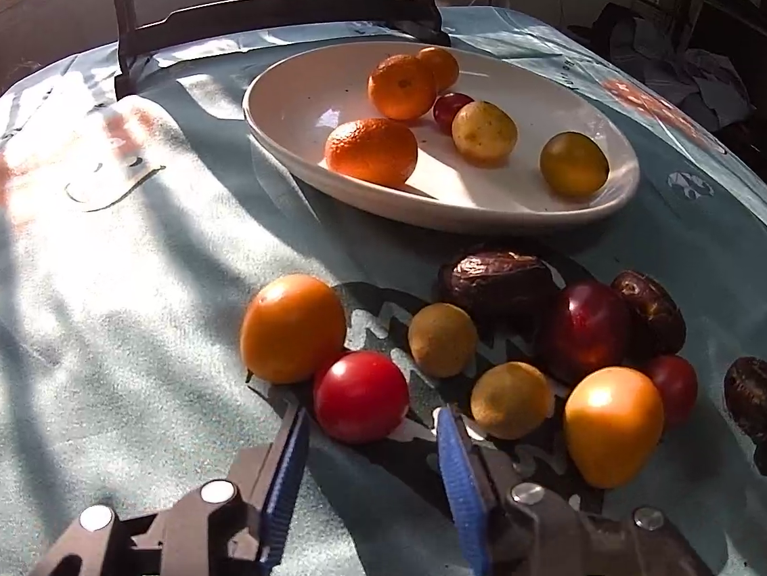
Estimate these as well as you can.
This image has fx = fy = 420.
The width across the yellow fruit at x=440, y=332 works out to twenty-five millimetres.
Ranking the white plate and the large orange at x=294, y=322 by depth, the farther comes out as the white plate.
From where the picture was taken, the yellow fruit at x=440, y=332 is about one hundred forty-four millimetres away.
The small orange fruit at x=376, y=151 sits one hundred eighty millimetres from the camera.
